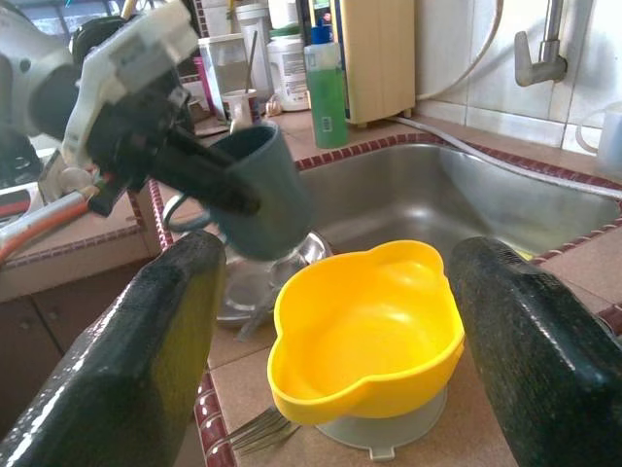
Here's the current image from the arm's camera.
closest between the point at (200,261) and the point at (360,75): The point at (200,261)
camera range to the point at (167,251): 0.09 metres
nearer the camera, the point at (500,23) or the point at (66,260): The point at (500,23)
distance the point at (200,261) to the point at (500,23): 0.69 metres
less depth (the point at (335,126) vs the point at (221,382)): The point at (221,382)
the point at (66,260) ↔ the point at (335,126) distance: 0.58 metres
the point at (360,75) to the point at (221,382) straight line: 0.61 metres
